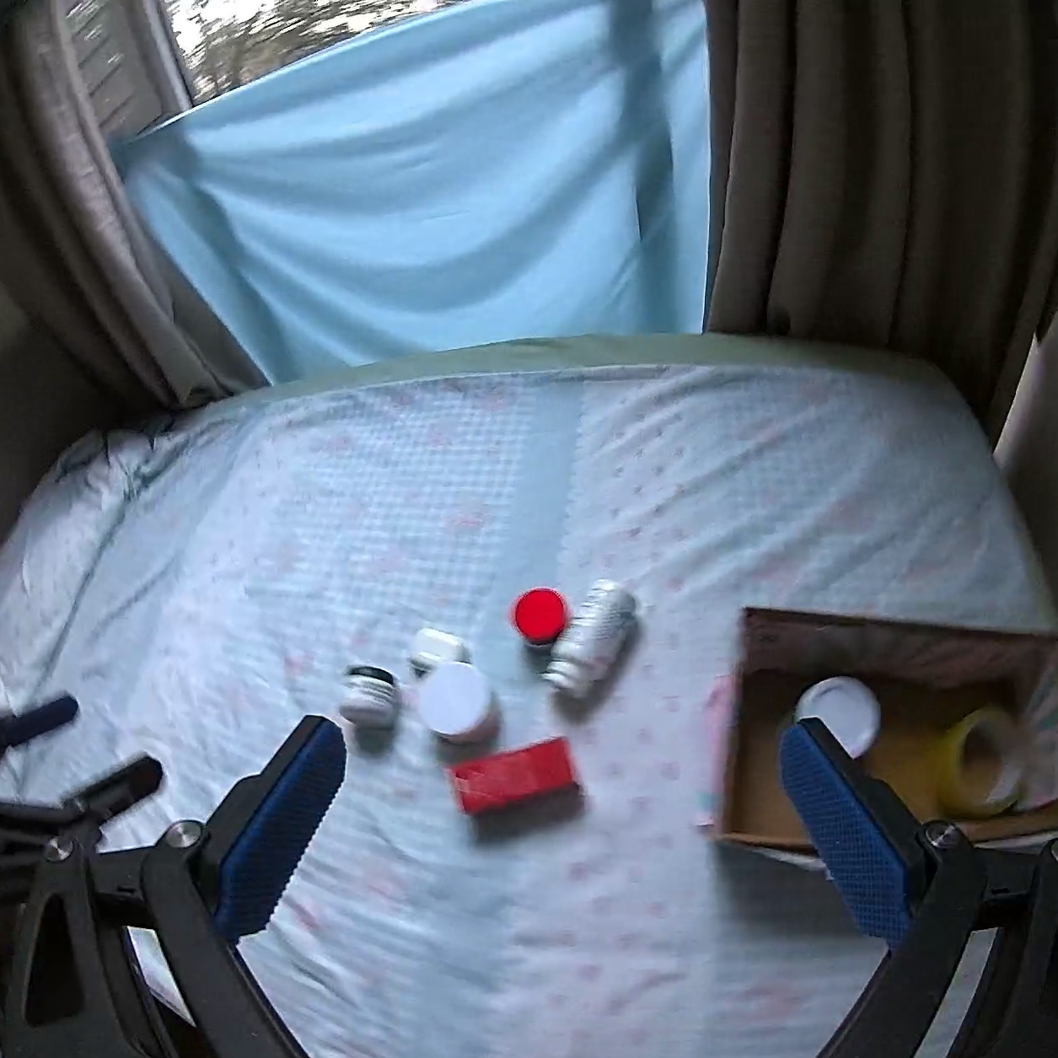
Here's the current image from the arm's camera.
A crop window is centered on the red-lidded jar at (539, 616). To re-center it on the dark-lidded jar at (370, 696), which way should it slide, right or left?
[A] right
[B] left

[B]

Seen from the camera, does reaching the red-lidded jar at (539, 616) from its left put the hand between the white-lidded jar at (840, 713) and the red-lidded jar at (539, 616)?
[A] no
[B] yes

[A]

